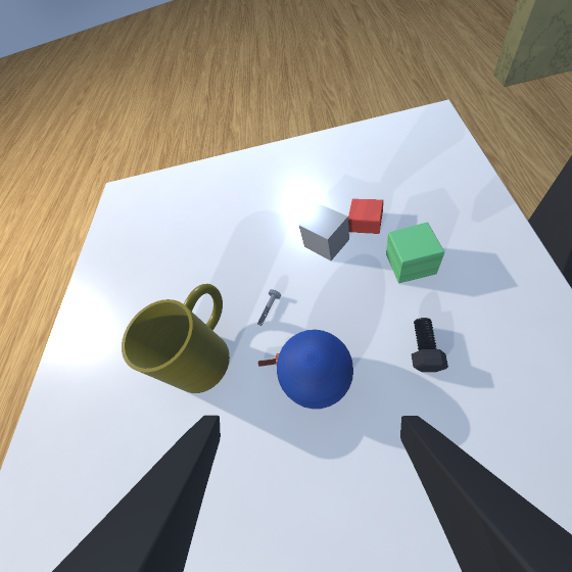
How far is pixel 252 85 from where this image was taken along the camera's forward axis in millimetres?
2018

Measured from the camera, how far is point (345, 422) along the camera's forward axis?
0.269 m

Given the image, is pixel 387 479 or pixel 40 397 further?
pixel 40 397

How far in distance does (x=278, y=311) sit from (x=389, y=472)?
0.593ft

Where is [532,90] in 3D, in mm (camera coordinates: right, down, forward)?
(1151, -913, 1415)

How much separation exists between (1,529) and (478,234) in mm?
562

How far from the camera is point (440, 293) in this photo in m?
0.310

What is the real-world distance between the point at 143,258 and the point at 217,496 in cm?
31.1

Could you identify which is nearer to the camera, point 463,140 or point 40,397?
point 40,397

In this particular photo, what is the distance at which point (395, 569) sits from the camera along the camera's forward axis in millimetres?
215

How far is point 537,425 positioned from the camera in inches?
9.40

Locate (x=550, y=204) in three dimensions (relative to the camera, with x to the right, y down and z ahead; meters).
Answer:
(0.567, -0.174, 0.651)

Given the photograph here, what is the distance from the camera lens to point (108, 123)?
86.51 inches

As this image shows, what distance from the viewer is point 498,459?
9.19 inches

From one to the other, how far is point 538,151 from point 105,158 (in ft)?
7.592

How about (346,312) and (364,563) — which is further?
(346,312)

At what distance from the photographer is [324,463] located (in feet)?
0.843
